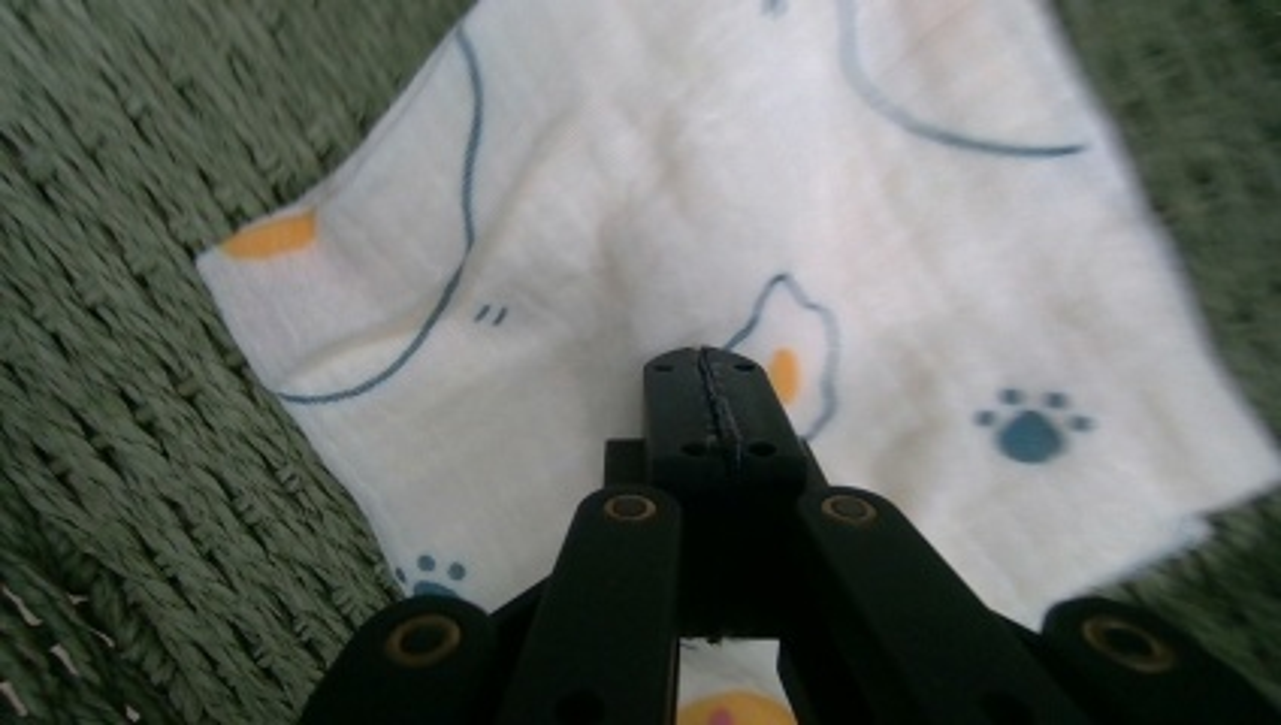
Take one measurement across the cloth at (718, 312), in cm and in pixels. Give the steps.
True size ≈ 16.7 cm
Opposite edges: (225, 312), (1194, 312)
Size in the image = 1194 - 225 = 969 px
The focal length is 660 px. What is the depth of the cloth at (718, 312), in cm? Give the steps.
Distance = focal length * true size / size in the image = 660 * 16.7 / 969 = 11.4 cm
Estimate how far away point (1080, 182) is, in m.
0.111
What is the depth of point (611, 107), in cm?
10.5
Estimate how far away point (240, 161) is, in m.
0.124
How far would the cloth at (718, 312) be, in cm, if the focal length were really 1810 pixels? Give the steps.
Distance = focal length * true size / size in the image = 1810 * 16.7 / 969 = 31.2 cm
